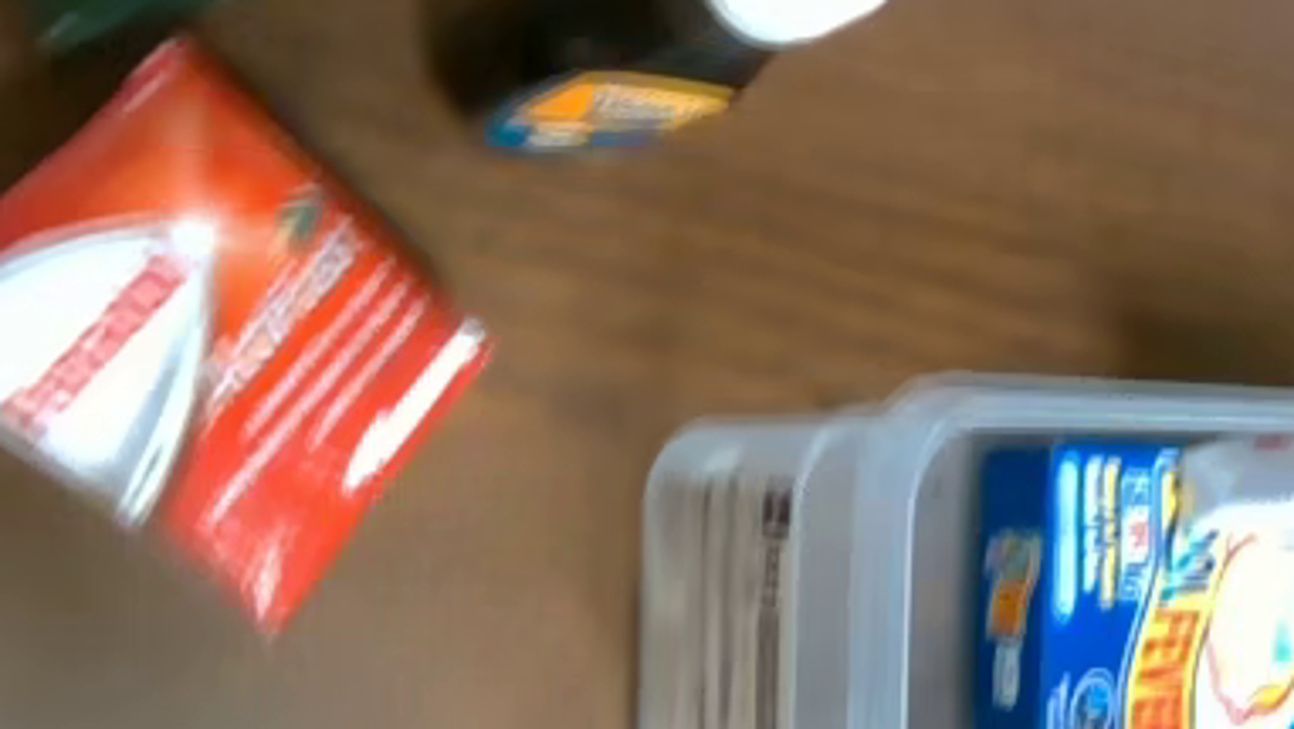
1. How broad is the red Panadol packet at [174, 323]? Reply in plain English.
The span of the red Panadol packet at [174, 323] from edge to edge is 8.2 cm.
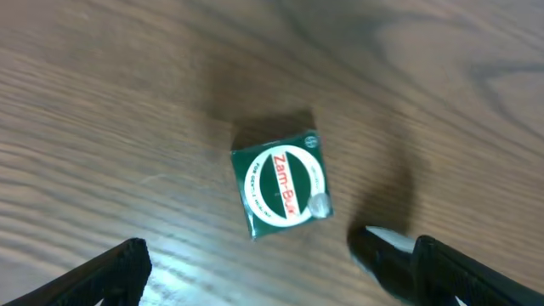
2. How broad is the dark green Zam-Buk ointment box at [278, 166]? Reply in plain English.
The span of the dark green Zam-Buk ointment box at [278, 166] from edge to edge is 6.0 cm.
